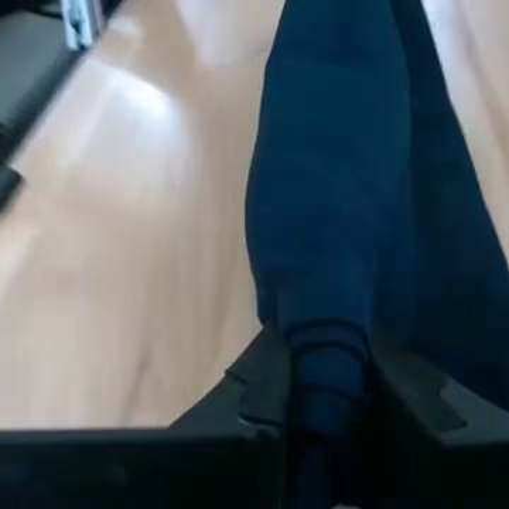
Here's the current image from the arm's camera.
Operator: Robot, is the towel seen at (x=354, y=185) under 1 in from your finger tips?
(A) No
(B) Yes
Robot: (A) No
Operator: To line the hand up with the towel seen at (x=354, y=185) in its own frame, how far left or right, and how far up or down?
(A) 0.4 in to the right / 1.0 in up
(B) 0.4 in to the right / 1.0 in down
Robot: (A) 0.4 in to the right / 1.0 in up
